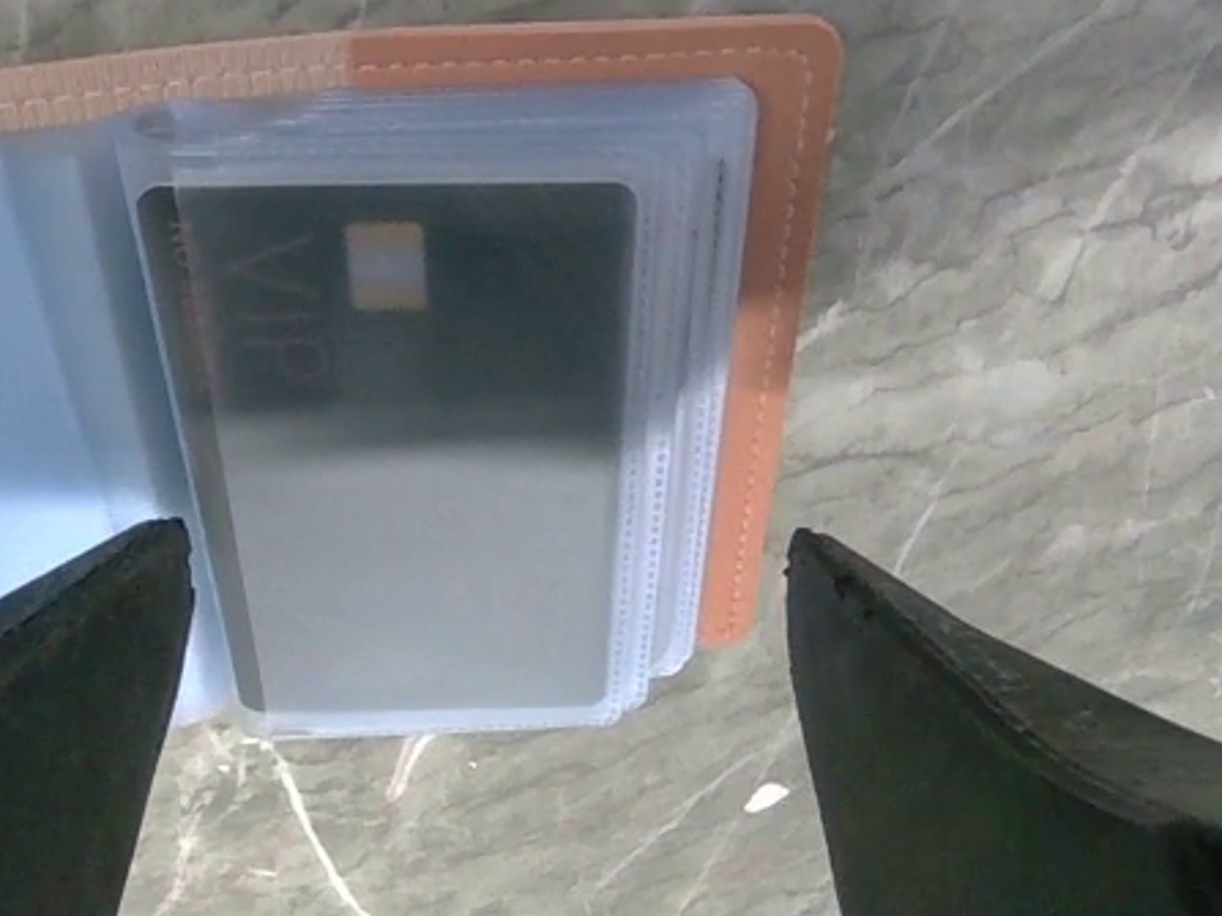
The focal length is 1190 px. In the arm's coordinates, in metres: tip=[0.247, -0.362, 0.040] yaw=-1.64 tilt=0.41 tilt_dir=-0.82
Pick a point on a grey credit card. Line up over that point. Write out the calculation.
Grey credit card: pixel (395, 321)
Spot straight below the gripper: (472, 517)
Gap right in the image ≈ -0.008 m
Gap up in the image ≈ 0.031 m
Image right, in the arm's axes = (cos(yaw), sin(yaw)) = (cos(-1.64), sin(-1.64)) = (-0.069, -0.998)
Image up, in the arm's axes = (-sin(yaw), cos(yaw)) = (0.998, -0.069)
Move = gap right × image right + gap up × image up = -0.008 × (-0.069, -0.998) + 0.031 × (0.998, -0.069) = (0.031, 0.006) m
Target = tip + move = (0.247, -0.362) + (0.031, 0.006) = (0.278, -0.356) m
Distance to move = √(0.031² + 0.006²) = 0.032 m
Lined up already (within 0.02 m)? 0.032 ≥ 0.02, so no
